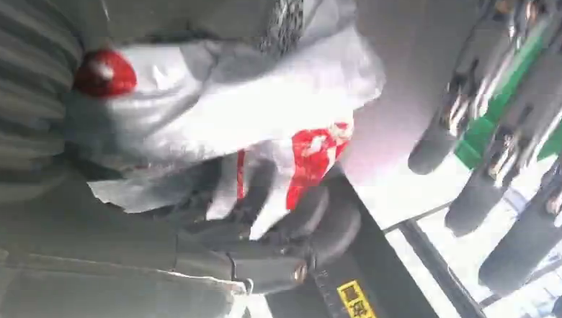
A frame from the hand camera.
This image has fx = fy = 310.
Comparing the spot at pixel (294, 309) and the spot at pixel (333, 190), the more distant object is the spot at pixel (333, 190).
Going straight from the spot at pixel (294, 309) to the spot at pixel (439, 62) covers 27.4 cm.
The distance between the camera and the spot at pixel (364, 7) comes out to 21.5 cm.
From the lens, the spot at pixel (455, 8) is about 25.5 cm away.
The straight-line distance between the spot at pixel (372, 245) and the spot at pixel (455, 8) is 22.8 cm.
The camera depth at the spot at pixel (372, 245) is 32.4 cm.
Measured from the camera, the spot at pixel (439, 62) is 30.5 cm away.
